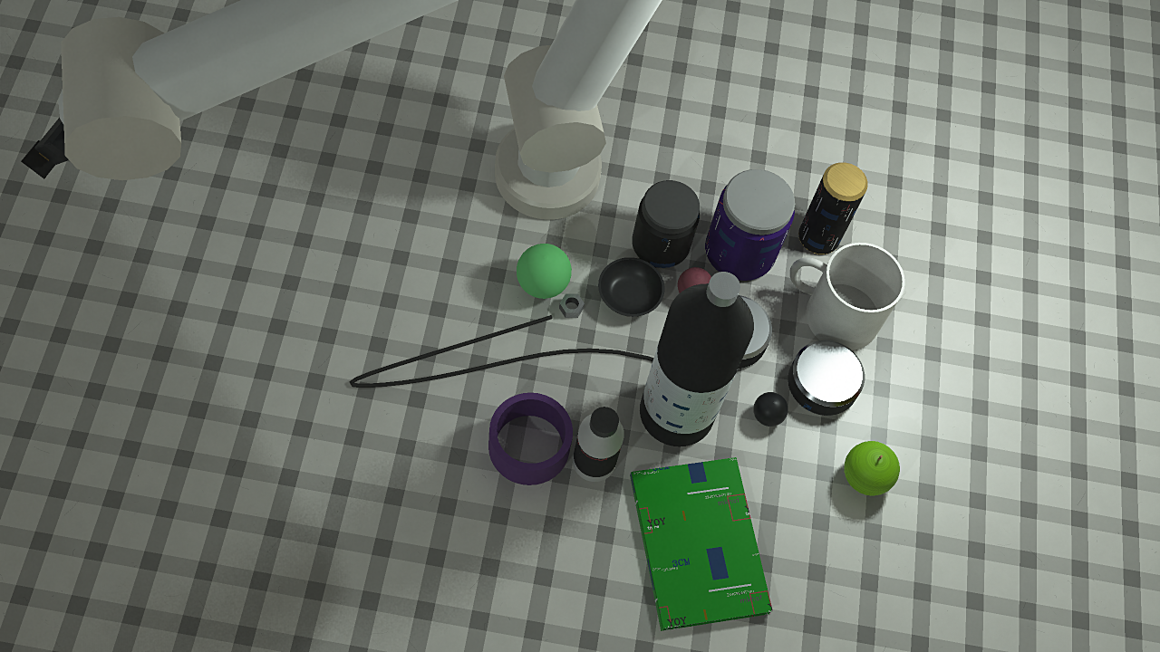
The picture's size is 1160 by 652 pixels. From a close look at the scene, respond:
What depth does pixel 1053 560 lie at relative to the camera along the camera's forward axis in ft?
4.961

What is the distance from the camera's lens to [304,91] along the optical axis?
1711mm

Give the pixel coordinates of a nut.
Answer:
(571, 299)

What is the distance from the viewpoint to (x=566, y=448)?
1.473 meters

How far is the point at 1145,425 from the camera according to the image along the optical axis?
1597 mm

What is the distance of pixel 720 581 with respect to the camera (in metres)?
1.457

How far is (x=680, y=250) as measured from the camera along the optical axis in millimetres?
1602

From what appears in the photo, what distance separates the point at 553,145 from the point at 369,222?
0.264m

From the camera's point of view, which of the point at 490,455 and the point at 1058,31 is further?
the point at 1058,31

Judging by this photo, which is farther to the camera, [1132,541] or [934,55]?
[934,55]

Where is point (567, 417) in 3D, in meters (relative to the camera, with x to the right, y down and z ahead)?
(-0.014, 0.102, 1.489)

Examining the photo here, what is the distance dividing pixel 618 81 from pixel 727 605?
0.704m

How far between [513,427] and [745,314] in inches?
13.38

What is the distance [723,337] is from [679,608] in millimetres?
321

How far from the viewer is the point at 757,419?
1544 millimetres

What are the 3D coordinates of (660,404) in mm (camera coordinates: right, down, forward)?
(87, 85, 1462)

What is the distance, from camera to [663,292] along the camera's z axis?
62.94 inches

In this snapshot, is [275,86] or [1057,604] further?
[275,86]
